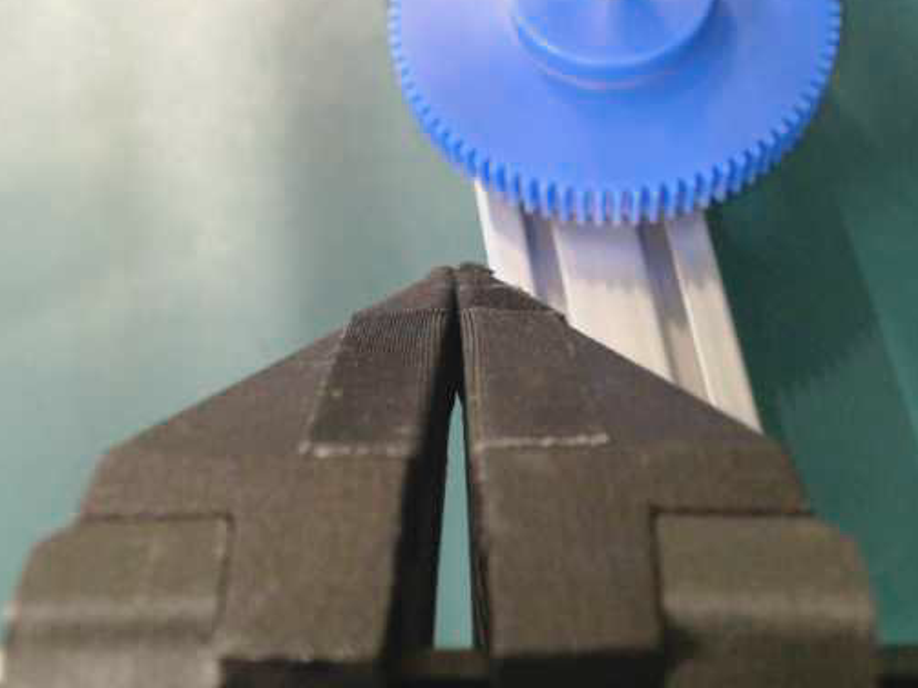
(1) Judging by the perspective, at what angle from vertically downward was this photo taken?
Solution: 23°
